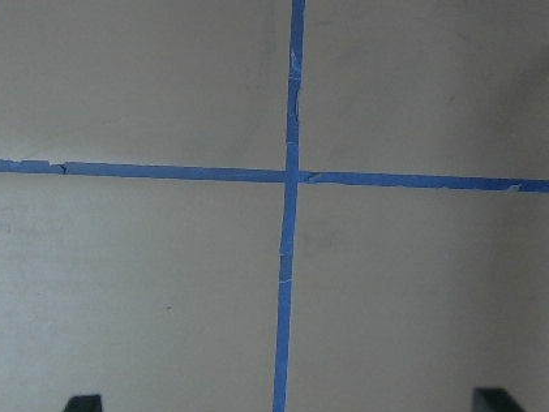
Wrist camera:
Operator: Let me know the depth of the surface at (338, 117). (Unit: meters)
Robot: Around 0.477 meters
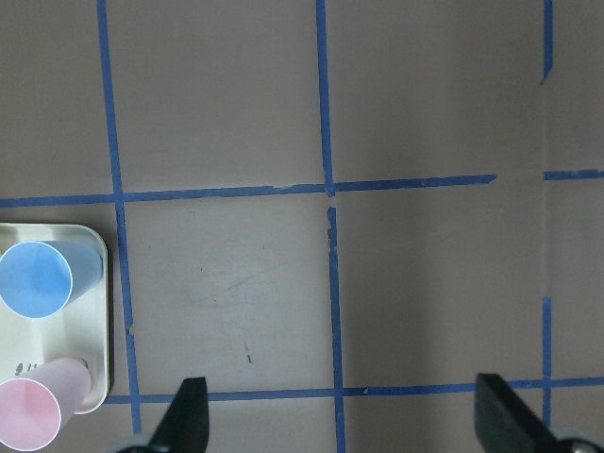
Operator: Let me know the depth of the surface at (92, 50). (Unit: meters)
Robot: Around 0.484 meters
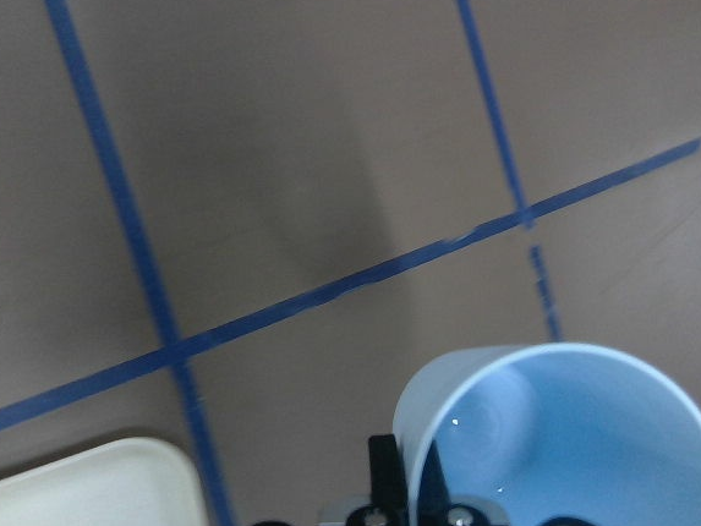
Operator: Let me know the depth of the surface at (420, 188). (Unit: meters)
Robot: Around 0.363 meters
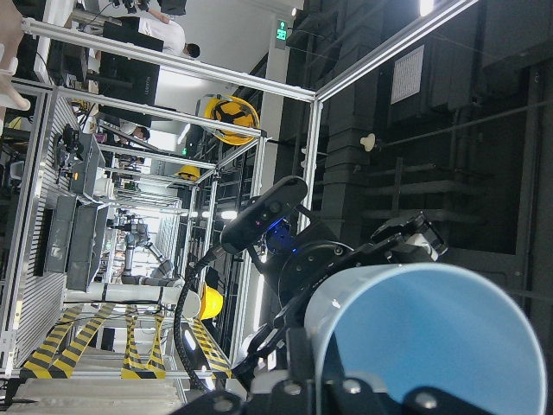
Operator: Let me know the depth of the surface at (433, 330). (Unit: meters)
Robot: Around 0.188 meters
